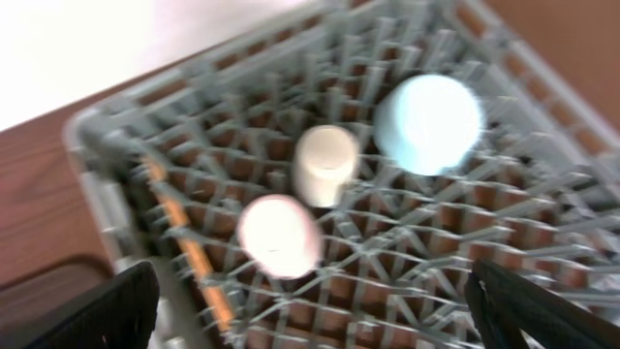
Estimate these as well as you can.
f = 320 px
**From fingertips to the light-blue bowl at pixel column 429, row 115, what's the distance in cm? Round it.**
29

**From fingertips to the grey rack at pixel column 214, row 117, what's the distance in cm? Round it.**
36

